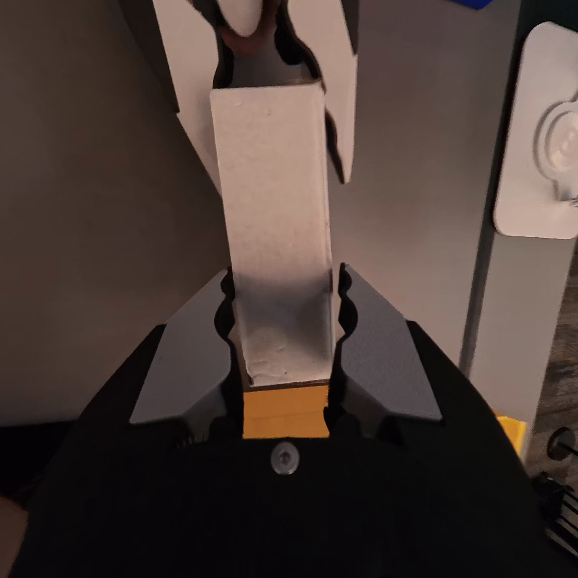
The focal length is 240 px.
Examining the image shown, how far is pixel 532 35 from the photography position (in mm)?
262

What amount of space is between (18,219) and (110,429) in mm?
218

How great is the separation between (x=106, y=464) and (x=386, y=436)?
0.066 m

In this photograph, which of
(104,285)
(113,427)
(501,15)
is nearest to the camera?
(113,427)

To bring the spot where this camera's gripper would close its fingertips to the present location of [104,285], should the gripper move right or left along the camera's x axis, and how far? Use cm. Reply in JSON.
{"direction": "left", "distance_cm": 15.3}

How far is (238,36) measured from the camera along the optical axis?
0.149 m

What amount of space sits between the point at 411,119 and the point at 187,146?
0.729 feet

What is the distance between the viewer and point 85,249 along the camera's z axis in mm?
196

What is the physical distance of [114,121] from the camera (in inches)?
7.34

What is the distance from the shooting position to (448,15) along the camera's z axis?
23.9cm

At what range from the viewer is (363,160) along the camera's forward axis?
0.244 m

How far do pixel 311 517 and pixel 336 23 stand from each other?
0.614 feet

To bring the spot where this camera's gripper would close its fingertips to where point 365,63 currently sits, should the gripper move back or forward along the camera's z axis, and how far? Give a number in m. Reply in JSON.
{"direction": "forward", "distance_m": 0.074}

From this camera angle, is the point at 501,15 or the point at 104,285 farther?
the point at 501,15

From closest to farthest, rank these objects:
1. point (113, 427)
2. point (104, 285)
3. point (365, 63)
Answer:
1. point (113, 427)
2. point (104, 285)
3. point (365, 63)

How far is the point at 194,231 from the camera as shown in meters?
0.215

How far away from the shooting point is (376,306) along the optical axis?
100mm

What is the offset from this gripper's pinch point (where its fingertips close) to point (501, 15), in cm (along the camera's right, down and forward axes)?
(22.4, -27.3, 10.1)

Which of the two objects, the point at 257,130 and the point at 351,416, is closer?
the point at 351,416

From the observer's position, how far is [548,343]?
36.9 cm

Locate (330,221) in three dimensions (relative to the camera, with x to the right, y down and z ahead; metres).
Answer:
(0.043, -0.069, 0.246)

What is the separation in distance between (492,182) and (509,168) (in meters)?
0.024

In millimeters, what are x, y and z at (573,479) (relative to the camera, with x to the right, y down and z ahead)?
(2136, 1431, 1820)

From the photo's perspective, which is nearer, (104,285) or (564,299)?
(104,285)

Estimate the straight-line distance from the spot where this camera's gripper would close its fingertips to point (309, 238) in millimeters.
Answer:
35

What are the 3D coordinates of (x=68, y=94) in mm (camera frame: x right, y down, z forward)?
(-161, -141, 177)

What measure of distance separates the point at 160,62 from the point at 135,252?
0.448 feet
